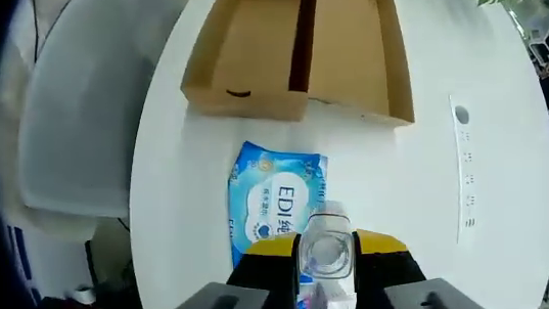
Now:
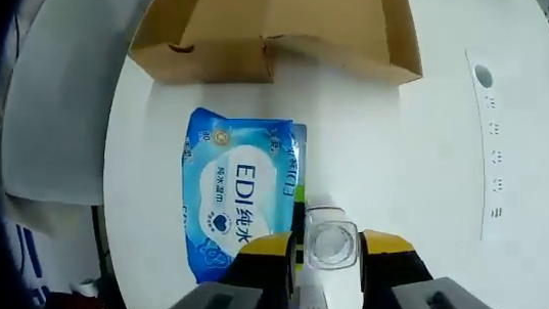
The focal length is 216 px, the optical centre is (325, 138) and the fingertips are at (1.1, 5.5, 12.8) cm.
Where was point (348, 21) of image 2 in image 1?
[361, 78]
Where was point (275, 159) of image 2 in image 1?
[308, 182]
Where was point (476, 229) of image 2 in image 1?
[454, 235]
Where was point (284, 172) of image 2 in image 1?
[316, 192]
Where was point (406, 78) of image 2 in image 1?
[401, 124]
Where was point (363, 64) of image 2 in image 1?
[374, 117]
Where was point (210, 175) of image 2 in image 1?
[256, 194]
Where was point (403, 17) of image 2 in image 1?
[401, 73]
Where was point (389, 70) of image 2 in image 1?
[389, 119]
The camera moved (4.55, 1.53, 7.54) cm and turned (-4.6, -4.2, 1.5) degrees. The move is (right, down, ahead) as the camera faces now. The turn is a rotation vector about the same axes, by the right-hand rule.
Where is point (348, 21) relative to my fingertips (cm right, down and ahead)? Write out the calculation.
In image 1: (361, 78)
Lens distortion: too large to triangulate
Estimated depth ≈ 21.3 cm
Right of the camera ≈ 2.6 cm
Down from the camera ≈ -12.9 cm
Offset = (right, down, depth) - fingertips = (2.6, -12.9, 21.3) - (1.1, 5.5, 12.8) = (1.5, -18.4, 8.5) cm
Between the fingers? no
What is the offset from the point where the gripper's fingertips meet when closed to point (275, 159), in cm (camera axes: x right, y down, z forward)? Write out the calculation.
In image 1: (308, 182)
Lens distortion: small
Corrected for the turn = (308, 182) rotated by (4.6, 4.2, -1.5) degrees = (325, 164)
Disparity in x = 325 - 275 = 50 px
Pixels from centre = 325 - 325 = 0 px
Depth = (focal length × move right - pixels from centre × move ahead) / disparity = (216 × 4.55 - 0 × 7.54) / 50 = (982.8 - 0) / 50 = 982.8 / 50 = 19.7 cm
Right of the camera = (x - centre x) × depth / focal length = (275 - 325) × 19.7 / 216 = -4.6 cm
Down from the camera = (y - centre y) × depth / focal length = (159 - 138) × 19.7 / 216 = 1.9 cm
Offset = (right, down, depth) - fingertips = (-4.6, 1.9, 19.7) - (1.1, 5.5, 12.8) = (-5.7, -3.6, 6.9) cm
Between the fingers? no
